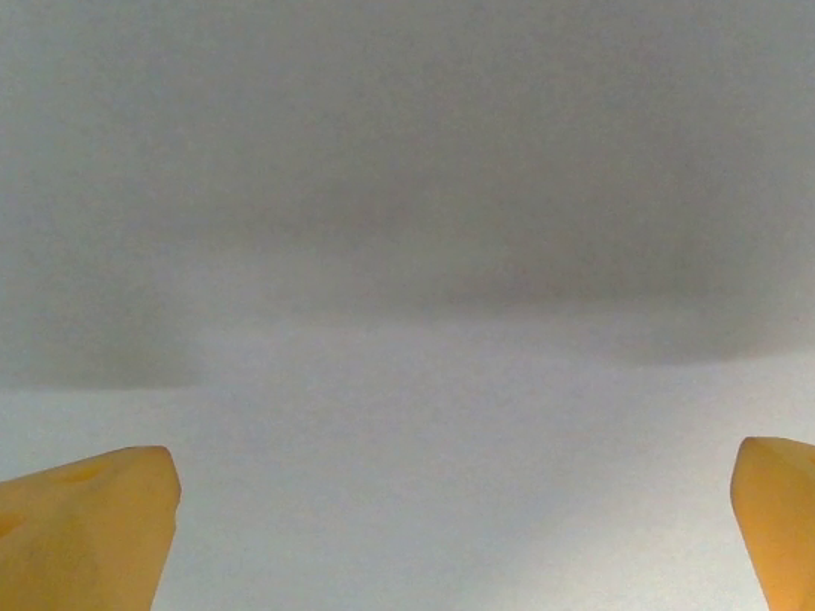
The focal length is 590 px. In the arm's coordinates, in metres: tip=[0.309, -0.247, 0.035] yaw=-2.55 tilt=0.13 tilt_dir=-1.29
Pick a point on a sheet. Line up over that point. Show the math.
Sheet: at (435, 462)
Going straight down, the gripper lands at: (446, 405)
Error right in the picture ≈ -0.002 m
Error up in the picture ≈ -0.013 m
Picture right, in the arm's axes = (cos(yaw), sin(yaw)) = (cos(-2.55), sin(-2.55)) = (-0.830, -0.558)
Picture up, in the arm's axes = (-sin(yaw), cos(yaw)) = (0.558, -0.830)
Move = error right × picture right + error up × picture up = -0.002 × (-0.830, -0.558) + (-0.013) × (0.558, -0.830) = (-0.006, 0.012) m
Goal = tip + move = (0.309, -0.247) + (-0.006, 0.012) = (0.303, -0.235) m
Distance to move = √((-0.006)² + 0.012²) = 0.013 m
Lined up before moving (within 0.02 m)? 0.013 < 0.02, so yes
